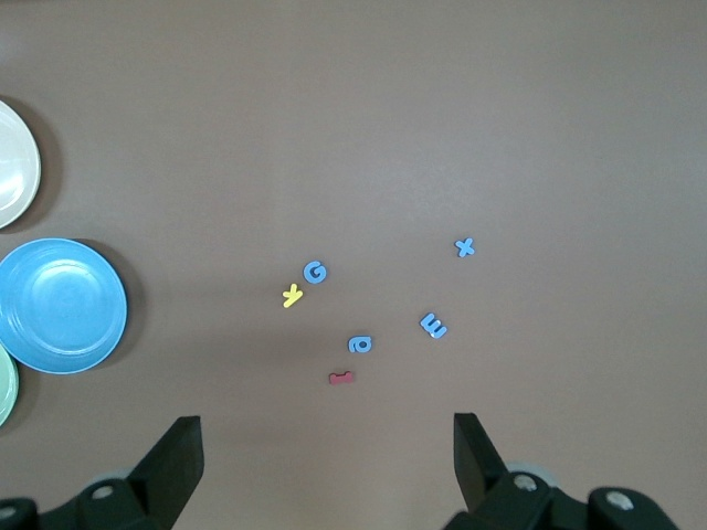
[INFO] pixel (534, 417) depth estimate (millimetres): 649
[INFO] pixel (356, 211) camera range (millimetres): 619
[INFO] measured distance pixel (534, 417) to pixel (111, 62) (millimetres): 810
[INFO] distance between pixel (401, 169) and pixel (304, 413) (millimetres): 392
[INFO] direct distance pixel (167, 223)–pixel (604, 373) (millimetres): 690
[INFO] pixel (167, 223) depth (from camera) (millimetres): 621
